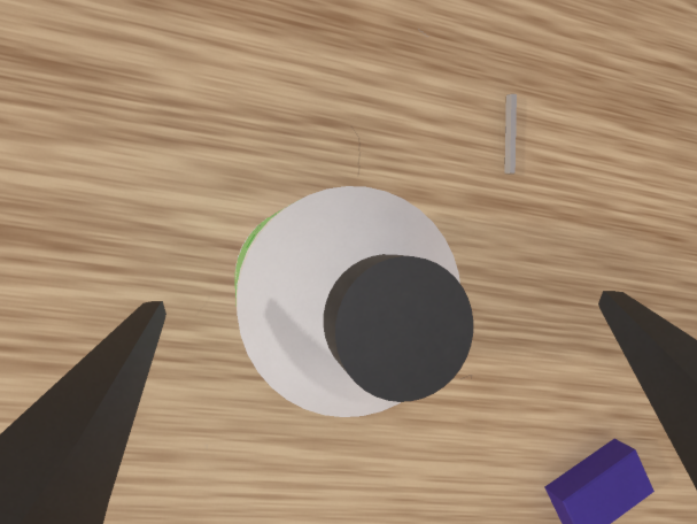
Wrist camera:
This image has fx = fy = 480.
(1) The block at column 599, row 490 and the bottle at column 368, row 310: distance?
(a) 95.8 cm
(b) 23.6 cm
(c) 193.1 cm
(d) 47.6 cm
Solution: b
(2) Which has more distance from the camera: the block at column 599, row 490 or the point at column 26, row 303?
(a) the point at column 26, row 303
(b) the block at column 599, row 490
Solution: b
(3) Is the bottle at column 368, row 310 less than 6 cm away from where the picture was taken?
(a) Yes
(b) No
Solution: b
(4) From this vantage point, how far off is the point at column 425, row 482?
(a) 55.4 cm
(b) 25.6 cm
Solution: b
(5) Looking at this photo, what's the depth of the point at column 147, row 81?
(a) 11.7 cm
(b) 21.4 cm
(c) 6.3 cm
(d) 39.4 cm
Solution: b
